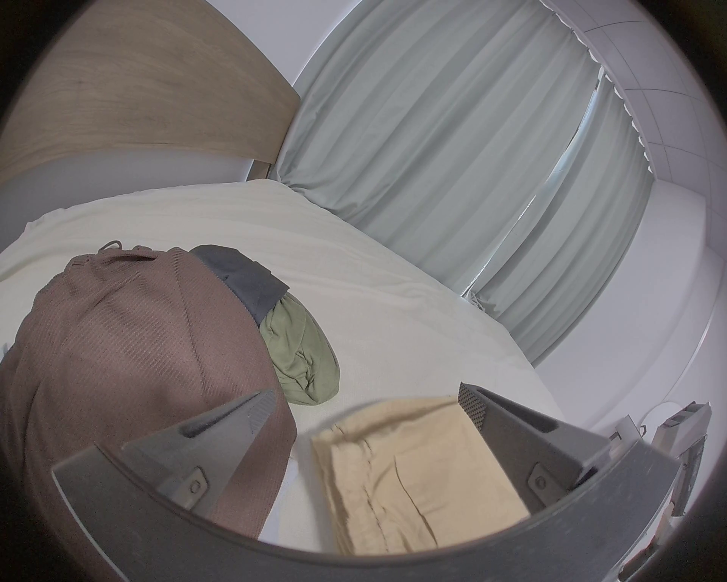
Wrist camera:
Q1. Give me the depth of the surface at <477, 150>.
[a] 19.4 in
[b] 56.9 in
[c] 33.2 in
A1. [c] 33.2 in

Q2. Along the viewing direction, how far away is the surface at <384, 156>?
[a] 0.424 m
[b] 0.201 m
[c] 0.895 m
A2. [c] 0.895 m

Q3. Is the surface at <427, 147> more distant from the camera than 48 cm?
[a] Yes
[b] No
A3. [a] Yes

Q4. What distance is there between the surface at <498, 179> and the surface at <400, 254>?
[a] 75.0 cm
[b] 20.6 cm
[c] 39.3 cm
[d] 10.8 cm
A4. [a] 75.0 cm

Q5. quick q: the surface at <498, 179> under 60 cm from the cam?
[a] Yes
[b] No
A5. [b] No

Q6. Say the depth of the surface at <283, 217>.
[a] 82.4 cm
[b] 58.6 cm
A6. [b] 58.6 cm

